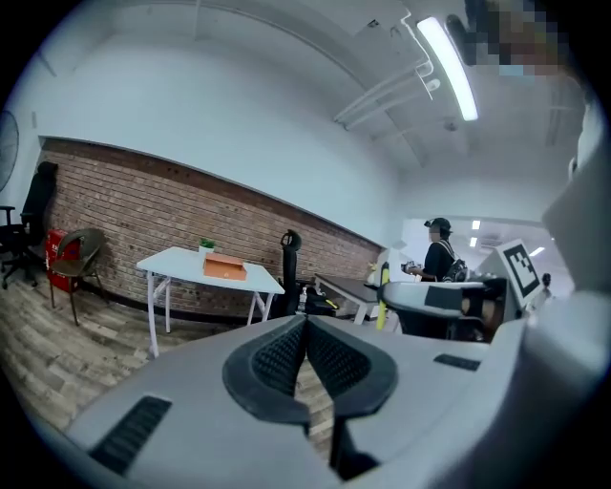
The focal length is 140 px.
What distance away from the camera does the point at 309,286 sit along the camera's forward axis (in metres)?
1.785

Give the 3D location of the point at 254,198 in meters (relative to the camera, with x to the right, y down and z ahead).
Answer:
(-0.523, -0.466, 1.377)

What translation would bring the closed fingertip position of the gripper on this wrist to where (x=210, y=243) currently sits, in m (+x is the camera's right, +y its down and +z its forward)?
(-0.693, -0.061, 0.814)

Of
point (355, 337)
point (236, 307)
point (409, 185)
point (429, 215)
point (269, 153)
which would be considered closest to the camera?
point (355, 337)

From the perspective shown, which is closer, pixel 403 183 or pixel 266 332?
pixel 266 332

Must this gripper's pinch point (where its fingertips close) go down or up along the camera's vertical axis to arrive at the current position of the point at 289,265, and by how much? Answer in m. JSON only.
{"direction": "down", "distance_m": 0.108}

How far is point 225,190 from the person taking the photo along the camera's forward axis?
1226 mm

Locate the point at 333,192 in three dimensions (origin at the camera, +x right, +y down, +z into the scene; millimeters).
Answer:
(342, -643, 1715)

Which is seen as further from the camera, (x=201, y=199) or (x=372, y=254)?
(x=372, y=254)

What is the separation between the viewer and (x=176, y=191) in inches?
39.03

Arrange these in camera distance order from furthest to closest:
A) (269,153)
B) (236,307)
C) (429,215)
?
(429,215) → (236,307) → (269,153)

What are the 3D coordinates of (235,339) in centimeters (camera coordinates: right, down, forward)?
(-3.9, 5.3, 6.7)

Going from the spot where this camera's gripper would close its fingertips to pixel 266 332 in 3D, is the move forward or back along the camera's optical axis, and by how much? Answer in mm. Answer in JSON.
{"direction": "back", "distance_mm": 33}

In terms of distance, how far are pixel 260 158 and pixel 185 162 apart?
0.667 metres

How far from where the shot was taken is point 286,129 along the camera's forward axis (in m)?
1.302

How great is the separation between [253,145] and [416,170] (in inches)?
119.82

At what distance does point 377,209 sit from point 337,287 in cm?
153.6

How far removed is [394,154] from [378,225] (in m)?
1.487

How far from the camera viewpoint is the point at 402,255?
2.745 metres

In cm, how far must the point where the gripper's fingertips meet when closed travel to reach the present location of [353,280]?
221.8

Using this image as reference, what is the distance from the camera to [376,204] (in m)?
2.208

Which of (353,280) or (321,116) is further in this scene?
(353,280)

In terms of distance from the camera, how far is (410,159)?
218.7cm

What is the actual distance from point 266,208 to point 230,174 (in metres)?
0.493

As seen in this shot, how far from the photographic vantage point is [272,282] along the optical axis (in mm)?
957

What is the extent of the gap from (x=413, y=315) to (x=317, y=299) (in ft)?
4.005

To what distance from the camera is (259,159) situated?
1.221m
